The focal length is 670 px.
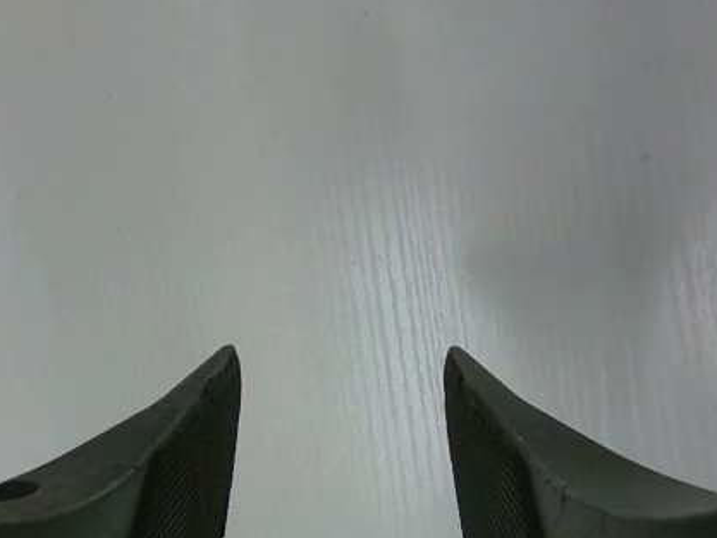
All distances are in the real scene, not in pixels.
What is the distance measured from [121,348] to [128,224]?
51 millimetres

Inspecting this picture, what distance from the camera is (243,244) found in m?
0.240

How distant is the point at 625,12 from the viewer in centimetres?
18.0

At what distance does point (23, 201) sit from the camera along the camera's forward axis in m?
0.282

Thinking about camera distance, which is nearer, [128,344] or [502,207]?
[502,207]

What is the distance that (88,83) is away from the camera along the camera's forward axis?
0.847 ft

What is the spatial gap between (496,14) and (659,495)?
0.158 metres

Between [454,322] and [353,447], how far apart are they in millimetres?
60

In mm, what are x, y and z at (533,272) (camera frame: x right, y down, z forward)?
(52, 1, 200)

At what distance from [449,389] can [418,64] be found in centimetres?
11.0

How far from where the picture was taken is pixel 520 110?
195 mm

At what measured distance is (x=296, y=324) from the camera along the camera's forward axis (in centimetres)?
23.6

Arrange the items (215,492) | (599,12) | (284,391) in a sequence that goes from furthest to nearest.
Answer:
(284,391) > (599,12) > (215,492)

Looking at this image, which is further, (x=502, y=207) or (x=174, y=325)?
(x=174, y=325)

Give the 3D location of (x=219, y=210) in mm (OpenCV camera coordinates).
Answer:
(-50, -21, 242)

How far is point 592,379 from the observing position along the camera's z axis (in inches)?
7.77

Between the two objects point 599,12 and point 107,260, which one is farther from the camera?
point 107,260

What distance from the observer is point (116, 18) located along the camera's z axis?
24.8cm

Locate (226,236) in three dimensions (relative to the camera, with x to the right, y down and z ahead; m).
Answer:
(-0.048, -0.012, 0.242)

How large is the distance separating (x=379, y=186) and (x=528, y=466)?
143 millimetres

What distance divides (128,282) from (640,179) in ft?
0.620

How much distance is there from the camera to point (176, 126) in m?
0.244

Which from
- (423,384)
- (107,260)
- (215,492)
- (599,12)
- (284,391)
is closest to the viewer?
(215,492)
